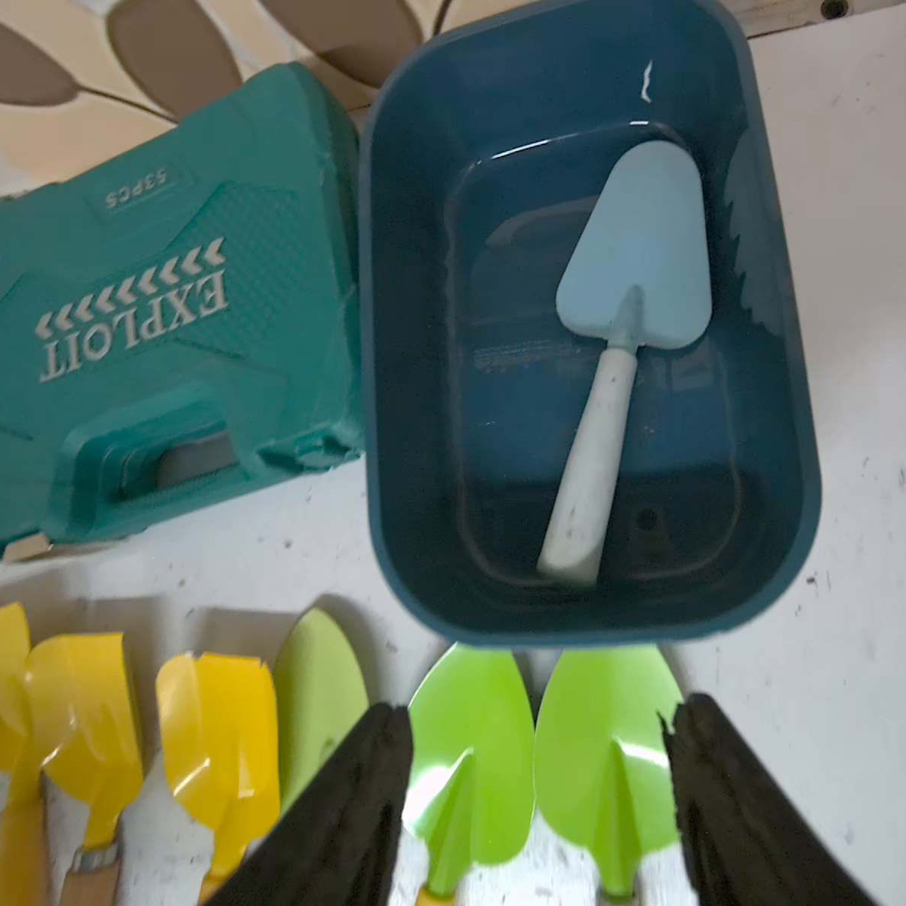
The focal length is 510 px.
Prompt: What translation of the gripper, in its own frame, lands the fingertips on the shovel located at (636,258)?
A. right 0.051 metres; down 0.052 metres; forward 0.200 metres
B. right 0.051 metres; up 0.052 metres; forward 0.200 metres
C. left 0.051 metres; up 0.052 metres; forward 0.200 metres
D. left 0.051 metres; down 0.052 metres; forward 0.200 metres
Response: B

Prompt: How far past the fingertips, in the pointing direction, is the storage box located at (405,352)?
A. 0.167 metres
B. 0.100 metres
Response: A

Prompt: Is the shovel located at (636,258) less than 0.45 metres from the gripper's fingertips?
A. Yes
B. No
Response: A

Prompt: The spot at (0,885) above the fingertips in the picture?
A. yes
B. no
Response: B

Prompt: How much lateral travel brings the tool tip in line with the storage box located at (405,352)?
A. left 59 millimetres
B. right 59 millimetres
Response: A

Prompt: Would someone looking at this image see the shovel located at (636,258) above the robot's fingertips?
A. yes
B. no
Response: A

